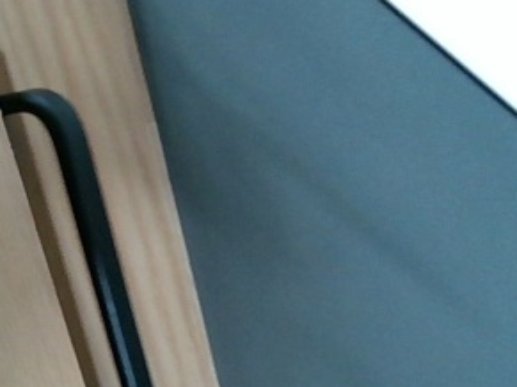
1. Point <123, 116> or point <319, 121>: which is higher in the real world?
Point <123, 116> is higher.
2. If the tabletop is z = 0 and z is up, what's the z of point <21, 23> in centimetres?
Its height is 9.4 cm.
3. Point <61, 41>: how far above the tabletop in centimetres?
Its height is 7.0 cm.
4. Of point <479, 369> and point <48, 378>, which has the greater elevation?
Point <48, 378> is higher.
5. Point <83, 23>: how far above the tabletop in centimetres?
Its height is 4.7 cm.
